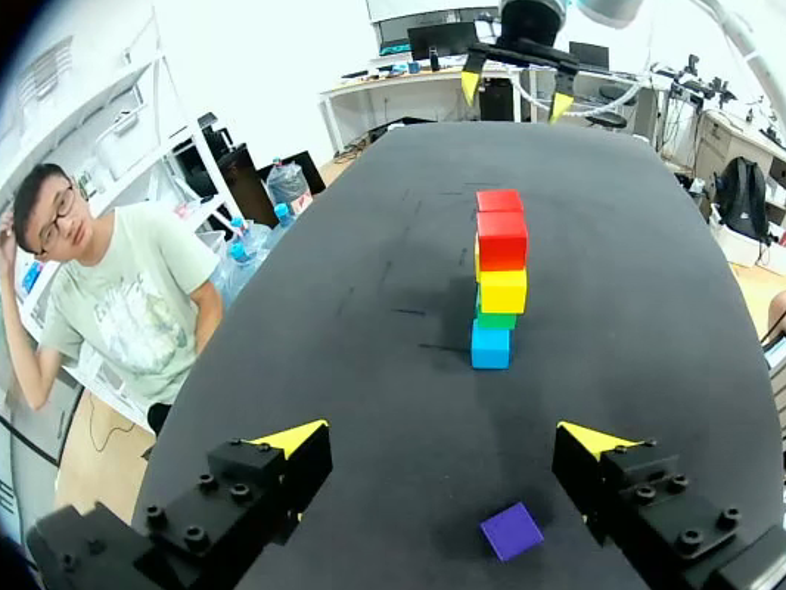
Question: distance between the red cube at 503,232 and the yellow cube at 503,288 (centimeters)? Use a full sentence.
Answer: As the crow flies, the red cube at 503,232 to the yellow cube at 503,288 is 3.7 centimeters.

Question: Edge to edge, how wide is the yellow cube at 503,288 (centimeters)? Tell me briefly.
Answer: In reality, the yellow cube at 503,288 is 3.0 centimeters wide.

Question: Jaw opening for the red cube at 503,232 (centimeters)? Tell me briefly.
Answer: Measured across, the red cube at 503,232 comes to 3.0 centimeters.

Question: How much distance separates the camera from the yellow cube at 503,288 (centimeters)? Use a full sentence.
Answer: In camera coordinates, the yellow cube at 503,288 has a depth of 20.3 centimeters.

